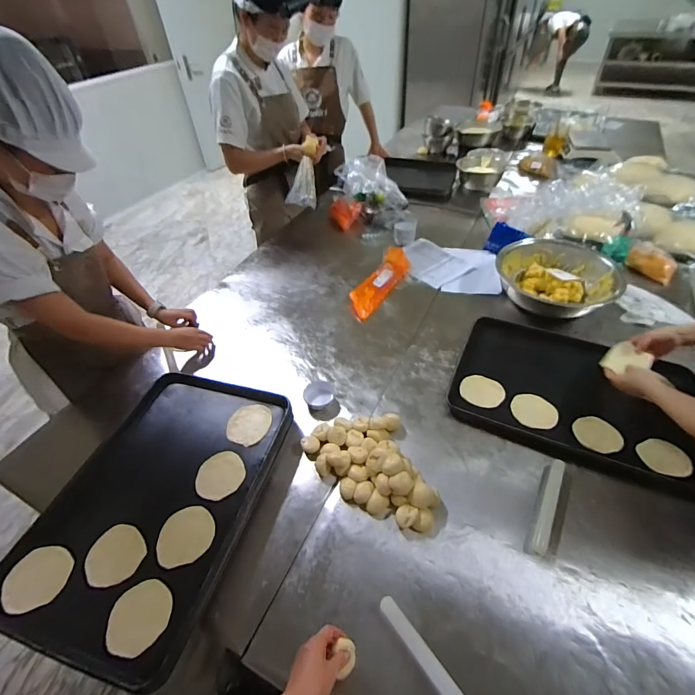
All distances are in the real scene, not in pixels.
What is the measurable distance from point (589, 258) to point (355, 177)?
3.196 ft

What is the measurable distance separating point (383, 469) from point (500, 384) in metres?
0.423

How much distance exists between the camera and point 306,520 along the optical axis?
78.0cm

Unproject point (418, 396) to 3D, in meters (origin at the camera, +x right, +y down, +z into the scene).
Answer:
(0.192, 0.133, 0.994)

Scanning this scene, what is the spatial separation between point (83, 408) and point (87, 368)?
0.383 ft

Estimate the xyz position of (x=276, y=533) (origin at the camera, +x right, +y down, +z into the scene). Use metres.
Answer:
(-0.147, 0.386, 0.752)

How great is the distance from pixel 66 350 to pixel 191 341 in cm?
31.1

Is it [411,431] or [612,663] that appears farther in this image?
[411,431]

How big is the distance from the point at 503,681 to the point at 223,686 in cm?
88.5

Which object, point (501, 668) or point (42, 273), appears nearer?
point (501, 668)

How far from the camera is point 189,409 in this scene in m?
0.957

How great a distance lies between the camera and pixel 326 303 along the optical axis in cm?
127.6

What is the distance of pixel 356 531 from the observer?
757mm

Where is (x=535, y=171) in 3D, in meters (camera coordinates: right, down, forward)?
(0.946, -0.879, 1.883)

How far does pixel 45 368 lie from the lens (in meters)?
0.987

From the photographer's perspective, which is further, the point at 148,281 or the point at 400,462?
the point at 148,281

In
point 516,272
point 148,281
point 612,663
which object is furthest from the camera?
point 148,281

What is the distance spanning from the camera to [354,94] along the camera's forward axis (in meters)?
1.855

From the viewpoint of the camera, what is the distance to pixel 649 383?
0.837 metres

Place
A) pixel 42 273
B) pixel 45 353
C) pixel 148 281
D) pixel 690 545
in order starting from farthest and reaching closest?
pixel 148 281 > pixel 45 353 > pixel 42 273 > pixel 690 545

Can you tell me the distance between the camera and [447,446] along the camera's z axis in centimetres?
89.4

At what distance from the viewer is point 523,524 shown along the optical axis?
75.7 centimetres

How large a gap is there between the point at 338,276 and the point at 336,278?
12 mm
